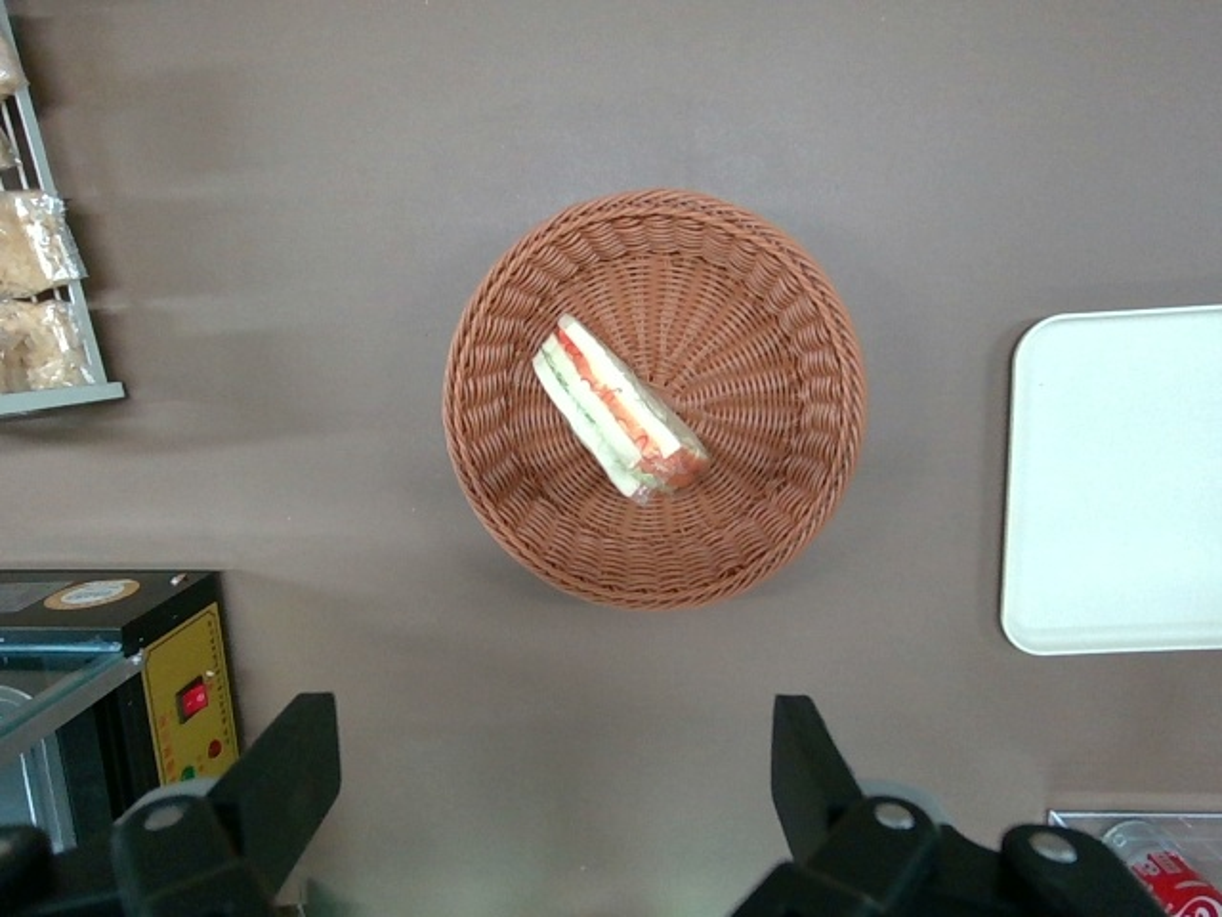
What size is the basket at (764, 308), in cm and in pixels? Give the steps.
Real span ≈ 29.2 cm
Edge pixels: (505, 550), (803, 253)
Span in the image = √((803 − 505)² + (550 − 253)²) = 421 px
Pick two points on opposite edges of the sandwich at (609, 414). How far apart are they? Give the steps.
Real span ≈ 5.4 cm
Edge pixels: (581, 443), (640, 383)
Span in the image = √((640 − 581)² + (443 − 383)²) = 84 px
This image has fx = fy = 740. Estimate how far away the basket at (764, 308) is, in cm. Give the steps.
Depth = focal length × real span / span in the image = 740 × 29.2 / 421 = 51.3 cm
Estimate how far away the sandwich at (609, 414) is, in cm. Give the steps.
Depth = focal length × real span / span in the image = 740 × 5.4 / 84 = 47.6 cm
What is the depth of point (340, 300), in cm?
56.8
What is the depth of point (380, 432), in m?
0.59
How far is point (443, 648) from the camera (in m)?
0.62
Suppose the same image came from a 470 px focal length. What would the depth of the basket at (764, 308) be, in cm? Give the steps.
Depth = focal length × real span / span in the image = 470 × 29.2 / 421 = 32.6 cm
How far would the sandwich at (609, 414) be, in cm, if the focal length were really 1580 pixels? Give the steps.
Depth = focal length × real span / span in the image = 1580 × 5.4 / 84 = 101.6 cm
